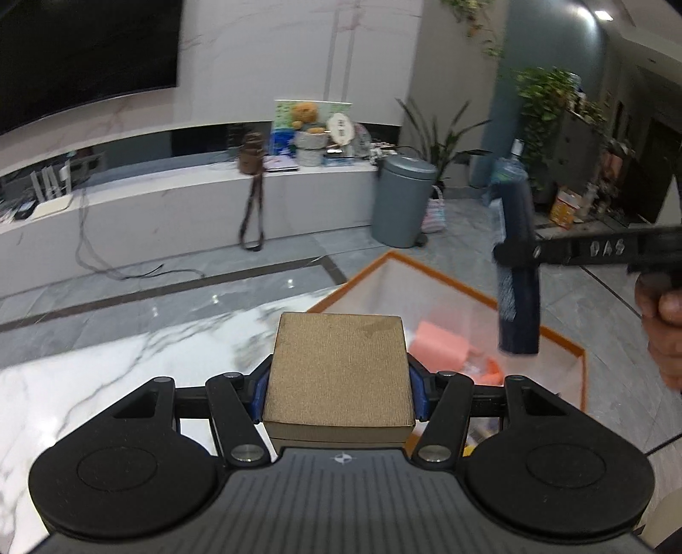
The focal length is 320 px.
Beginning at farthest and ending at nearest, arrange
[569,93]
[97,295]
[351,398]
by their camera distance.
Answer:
[569,93], [97,295], [351,398]

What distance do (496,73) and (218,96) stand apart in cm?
173.8

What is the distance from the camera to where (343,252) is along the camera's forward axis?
1.38 meters

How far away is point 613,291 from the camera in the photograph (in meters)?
1.45

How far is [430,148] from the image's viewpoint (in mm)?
1560

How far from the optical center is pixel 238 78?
3.583 ft

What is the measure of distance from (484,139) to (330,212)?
1338mm

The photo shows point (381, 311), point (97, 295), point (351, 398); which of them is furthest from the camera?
point (97, 295)

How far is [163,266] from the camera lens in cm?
113.6

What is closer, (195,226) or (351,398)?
(351,398)

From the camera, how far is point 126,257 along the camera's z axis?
1069mm

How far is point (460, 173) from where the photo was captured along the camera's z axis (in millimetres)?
2043

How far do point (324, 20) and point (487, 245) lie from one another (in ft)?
4.70

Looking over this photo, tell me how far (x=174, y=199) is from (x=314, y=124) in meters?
0.68

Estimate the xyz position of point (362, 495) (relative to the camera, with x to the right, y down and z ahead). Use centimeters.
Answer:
(0.4, 3.8, 4.9)

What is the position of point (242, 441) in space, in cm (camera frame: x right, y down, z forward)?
(-2.3, 3.6, 6.4)

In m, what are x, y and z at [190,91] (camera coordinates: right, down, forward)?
(-0.630, -0.798, 1.030)

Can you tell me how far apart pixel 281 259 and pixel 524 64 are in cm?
216.7

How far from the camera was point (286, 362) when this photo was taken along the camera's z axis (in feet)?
0.40

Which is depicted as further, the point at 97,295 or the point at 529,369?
the point at 97,295

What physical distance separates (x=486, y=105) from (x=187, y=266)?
2032 millimetres

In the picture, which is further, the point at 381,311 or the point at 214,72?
the point at 214,72

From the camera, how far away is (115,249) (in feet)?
3.36
